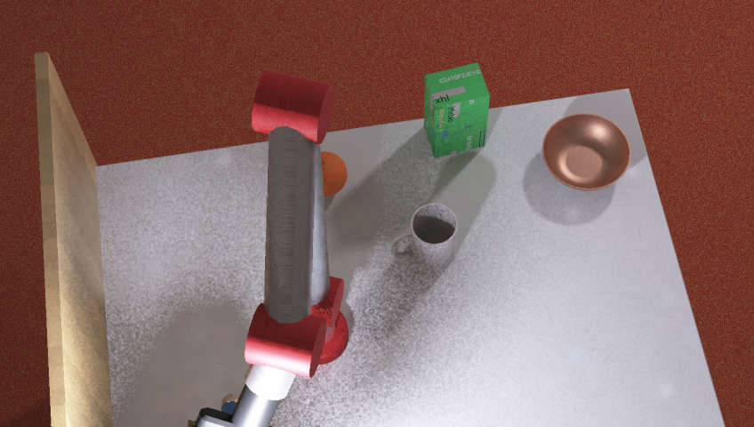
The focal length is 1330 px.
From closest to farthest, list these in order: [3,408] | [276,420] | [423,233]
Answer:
1. [276,420]
2. [423,233]
3. [3,408]

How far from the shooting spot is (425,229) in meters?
2.24

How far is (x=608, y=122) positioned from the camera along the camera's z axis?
229.1 cm

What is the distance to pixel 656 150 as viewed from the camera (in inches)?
126.41

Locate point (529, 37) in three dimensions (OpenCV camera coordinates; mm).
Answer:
(387, -446, 3368)

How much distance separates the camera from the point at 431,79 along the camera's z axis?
2190mm

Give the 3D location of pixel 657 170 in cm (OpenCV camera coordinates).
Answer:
(67.4, -10.4, 318.6)

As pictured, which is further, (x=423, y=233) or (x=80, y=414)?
(x=423, y=233)

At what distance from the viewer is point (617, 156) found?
2.29 metres

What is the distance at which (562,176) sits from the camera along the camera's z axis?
2.28 meters

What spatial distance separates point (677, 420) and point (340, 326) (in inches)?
21.78

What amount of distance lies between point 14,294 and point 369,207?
1.17 meters

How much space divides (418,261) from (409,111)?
1.12m

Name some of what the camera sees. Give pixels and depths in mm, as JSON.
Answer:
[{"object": "box", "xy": [455, 109], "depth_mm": 2185}, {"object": "mug", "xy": [429, 236], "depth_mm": 2241}]

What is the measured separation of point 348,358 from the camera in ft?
7.05

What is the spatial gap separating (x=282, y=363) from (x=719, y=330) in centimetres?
167.3

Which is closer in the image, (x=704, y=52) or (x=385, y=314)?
(x=385, y=314)

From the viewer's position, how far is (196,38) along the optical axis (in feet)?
11.13
